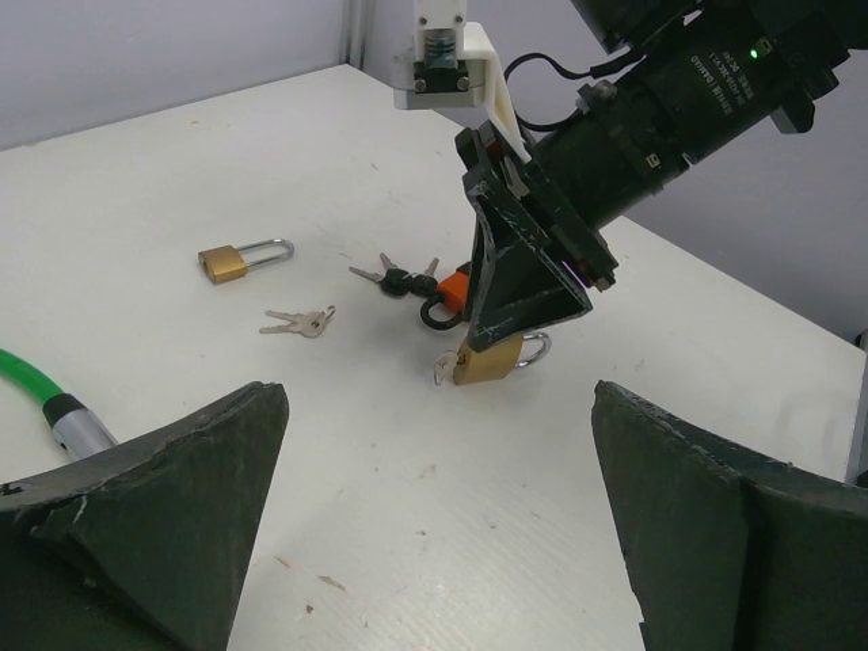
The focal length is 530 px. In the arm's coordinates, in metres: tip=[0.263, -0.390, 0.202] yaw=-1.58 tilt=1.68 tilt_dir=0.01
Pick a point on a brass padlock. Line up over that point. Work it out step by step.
Brass padlock: at (224, 263)
Where the gripper would land: (363, 611)
Gap right in the picture ≈ -0.133 m
Gap up in the picture ≈ 0.229 m
Picture right, in the arm's axes = (cos(yaw), sin(yaw)) = (cos(-1.58), sin(-1.58)) = (-0.009, -1.000)
Picture up, in the arm's axes = (-sin(yaw), cos(yaw)) = (1.000, -0.009)
Move = gap right × picture right + gap up × picture up = -0.133 × (-0.009, -1.000) + 0.229 × (1.000, -0.009) = (0.230, 0.131) m
New position = tip + move = (0.263, -0.390) + (0.230, 0.131) = (0.493, -0.259) m
Length of the move = √(0.230² + 0.131²) = 0.265 m
Lined up before the move (within 0.02 m)? 0.265 ≥ 0.02, so no
